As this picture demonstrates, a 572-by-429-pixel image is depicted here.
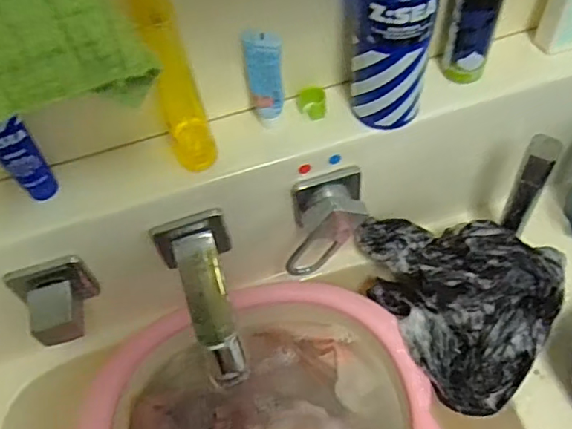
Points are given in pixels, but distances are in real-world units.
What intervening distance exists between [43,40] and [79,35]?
0.052 ft

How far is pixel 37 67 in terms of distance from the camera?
24.9 centimetres

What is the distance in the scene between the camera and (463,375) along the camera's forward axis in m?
0.503

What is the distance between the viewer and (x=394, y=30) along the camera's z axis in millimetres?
365

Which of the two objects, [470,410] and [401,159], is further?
[401,159]

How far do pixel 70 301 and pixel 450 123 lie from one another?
1.346 ft

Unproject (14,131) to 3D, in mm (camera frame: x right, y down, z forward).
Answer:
(-182, -55, 378)

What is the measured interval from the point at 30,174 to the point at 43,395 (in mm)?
244

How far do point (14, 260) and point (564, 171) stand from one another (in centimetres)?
60.1

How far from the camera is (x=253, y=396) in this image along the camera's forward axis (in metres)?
0.558

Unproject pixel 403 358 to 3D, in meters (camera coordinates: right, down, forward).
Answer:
(0.110, 0.135, 0.529)

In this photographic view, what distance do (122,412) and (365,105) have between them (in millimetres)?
367

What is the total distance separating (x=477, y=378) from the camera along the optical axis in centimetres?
49.2

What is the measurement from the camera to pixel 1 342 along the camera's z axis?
0.615 m

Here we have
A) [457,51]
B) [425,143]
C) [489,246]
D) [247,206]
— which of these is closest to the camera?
[457,51]

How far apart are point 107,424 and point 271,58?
0.352 m

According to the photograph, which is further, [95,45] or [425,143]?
[425,143]

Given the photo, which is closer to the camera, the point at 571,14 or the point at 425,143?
the point at 571,14

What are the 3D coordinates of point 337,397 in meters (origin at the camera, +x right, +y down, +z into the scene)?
(0.051, 0.182, 0.560)

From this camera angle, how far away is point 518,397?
0.502 metres

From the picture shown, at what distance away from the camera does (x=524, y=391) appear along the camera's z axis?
1.652ft

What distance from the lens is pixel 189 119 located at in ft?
1.356

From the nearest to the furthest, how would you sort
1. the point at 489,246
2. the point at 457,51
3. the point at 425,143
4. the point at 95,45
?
the point at 95,45
the point at 457,51
the point at 489,246
the point at 425,143
